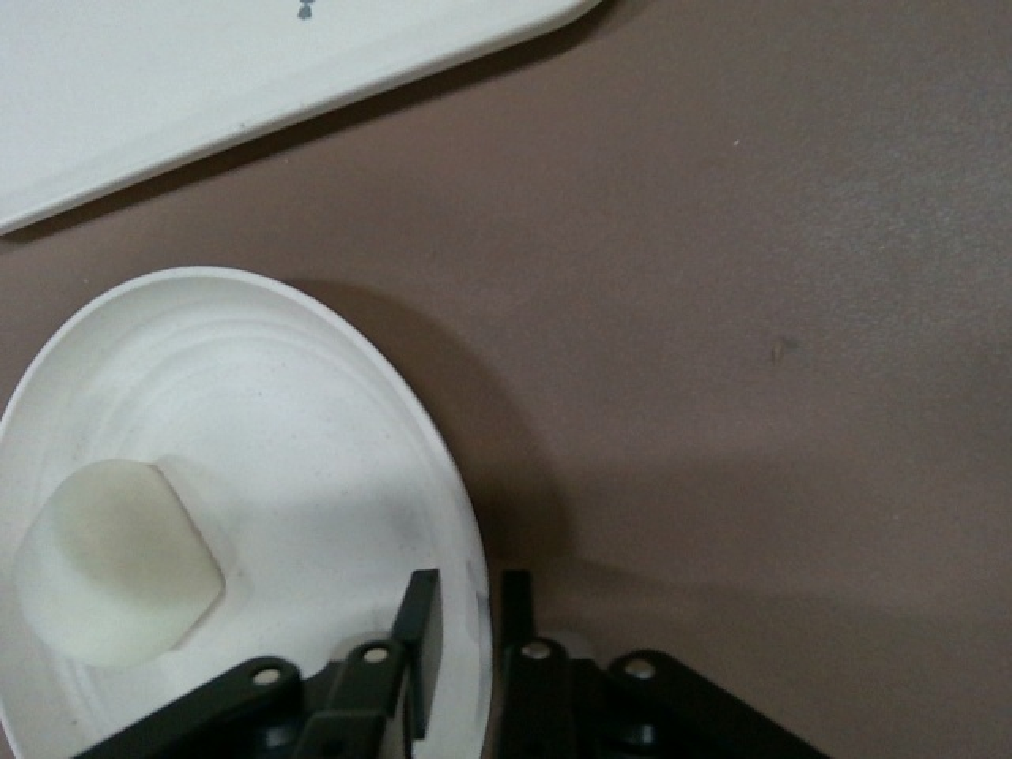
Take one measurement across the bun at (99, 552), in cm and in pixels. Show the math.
Physical size ≈ 5.7 cm
Edges: (59, 486), (160, 654)
Size in the image = √((160 − 59)² + (654 − 486)²) = 196 px
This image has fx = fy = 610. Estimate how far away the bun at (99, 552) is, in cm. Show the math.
Depth = focal length × physical size ÷ size in the image = 610 × 5.7 ÷ 196 = 17.7 cm
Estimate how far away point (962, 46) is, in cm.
13.2
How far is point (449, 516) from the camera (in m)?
0.16
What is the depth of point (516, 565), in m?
0.17
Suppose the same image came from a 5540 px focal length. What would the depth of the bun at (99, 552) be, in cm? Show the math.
Depth = focal length × physical size ÷ size in the image = 5540 × 5.7 ÷ 196 = 161.1 cm
